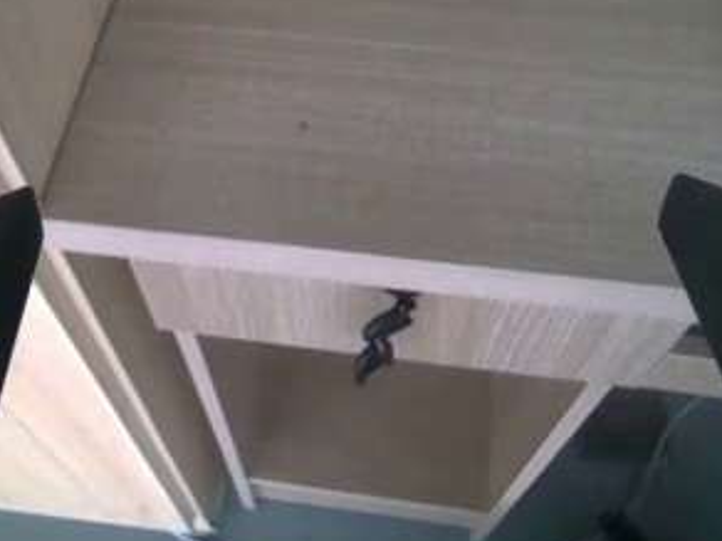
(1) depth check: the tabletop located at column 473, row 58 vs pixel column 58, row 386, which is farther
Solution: Pixel column 58, row 386
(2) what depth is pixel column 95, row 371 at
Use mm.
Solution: Around 513 mm
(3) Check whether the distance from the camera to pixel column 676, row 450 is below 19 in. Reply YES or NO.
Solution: NO
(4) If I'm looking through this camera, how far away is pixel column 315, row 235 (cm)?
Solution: Around 37.3 cm
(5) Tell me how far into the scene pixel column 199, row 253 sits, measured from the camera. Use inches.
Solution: Around 15.0 in
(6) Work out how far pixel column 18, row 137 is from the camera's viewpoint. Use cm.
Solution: Around 34.3 cm
